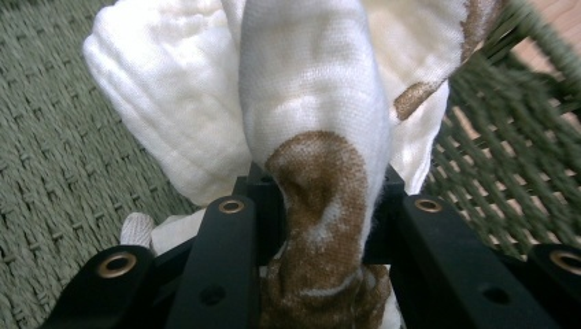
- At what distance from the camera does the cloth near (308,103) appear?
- 7.2 centimeters
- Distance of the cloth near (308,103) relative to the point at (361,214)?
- 2.9 centimeters
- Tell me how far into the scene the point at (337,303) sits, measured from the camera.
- 7.1 centimeters
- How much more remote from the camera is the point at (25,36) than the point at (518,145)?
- 6.3 centimeters
